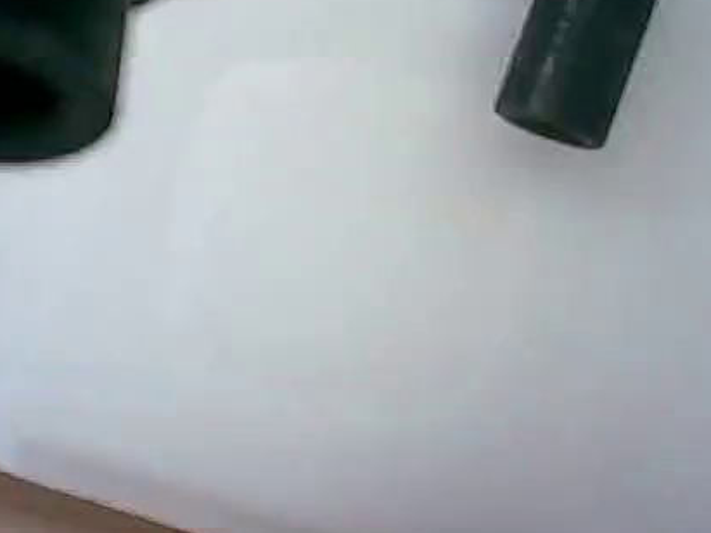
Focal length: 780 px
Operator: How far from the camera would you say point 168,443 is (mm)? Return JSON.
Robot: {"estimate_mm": 276}
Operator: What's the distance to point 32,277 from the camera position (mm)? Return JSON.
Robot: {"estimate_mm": 274}
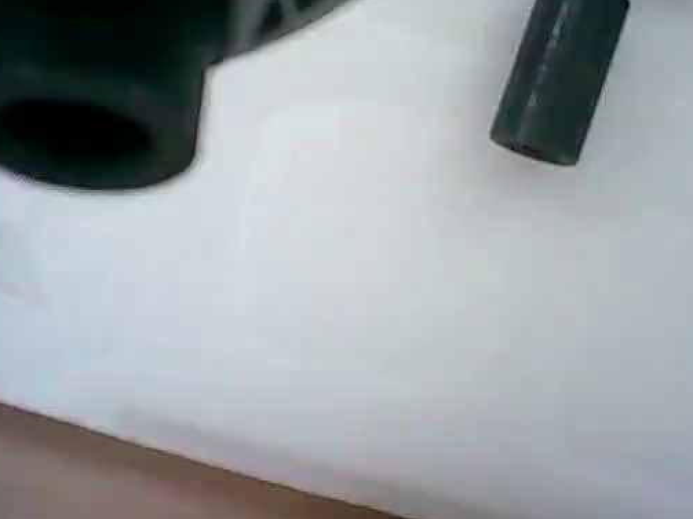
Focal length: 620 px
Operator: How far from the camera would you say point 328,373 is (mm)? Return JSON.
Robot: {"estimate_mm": 282}
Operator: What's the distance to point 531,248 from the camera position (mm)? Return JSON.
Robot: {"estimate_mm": 285}
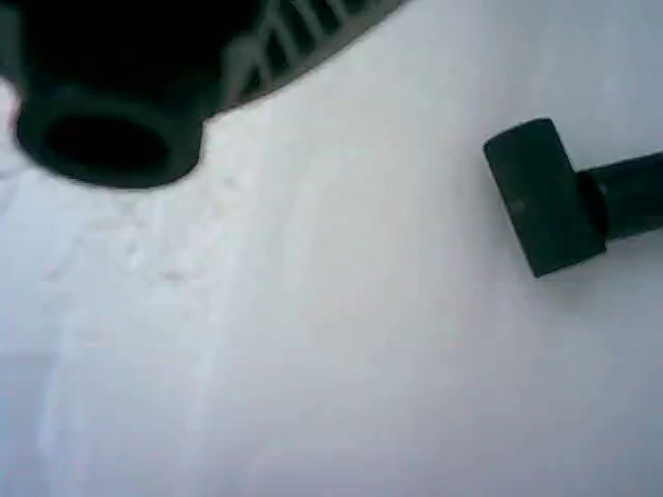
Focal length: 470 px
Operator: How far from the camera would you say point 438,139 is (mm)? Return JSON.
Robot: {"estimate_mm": 242}
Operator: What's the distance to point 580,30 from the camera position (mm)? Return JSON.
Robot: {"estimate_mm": 233}
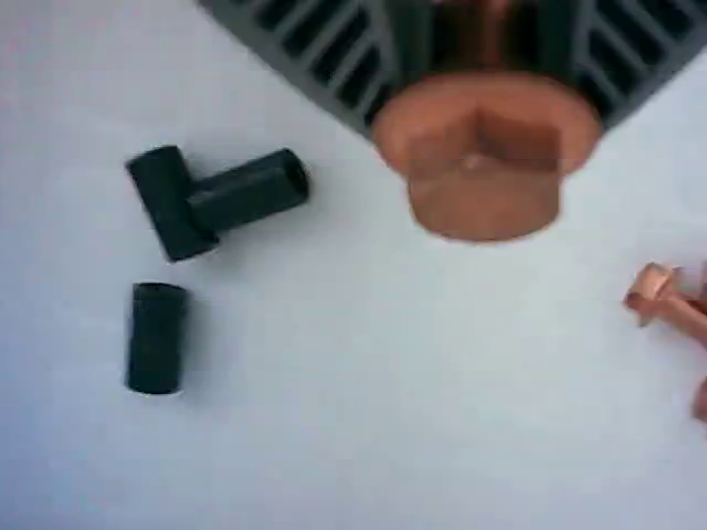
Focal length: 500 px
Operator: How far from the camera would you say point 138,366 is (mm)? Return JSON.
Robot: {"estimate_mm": 280}
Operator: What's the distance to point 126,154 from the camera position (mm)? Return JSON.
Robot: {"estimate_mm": 297}
